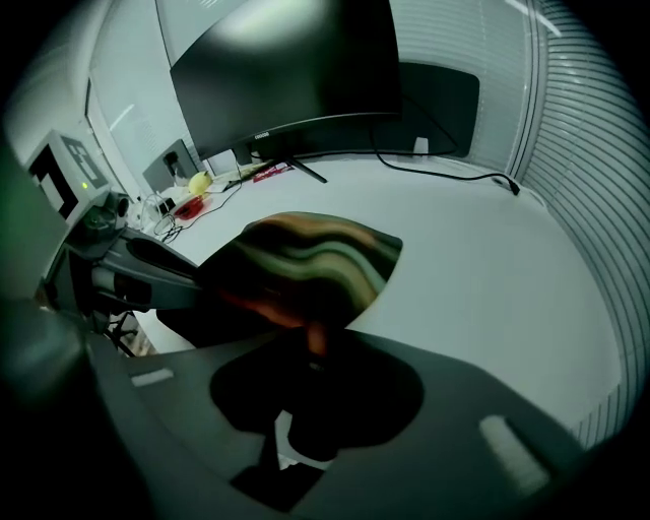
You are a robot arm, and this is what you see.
sensor-to-surface at (220, 199) distance: 36.6 centimetres
spatial distance the surface at (256, 166) to the surface at (281, 274): 46.1 centimetres
dist the surface at (359, 211) to the surface at (220, 199): 37.9 centimetres
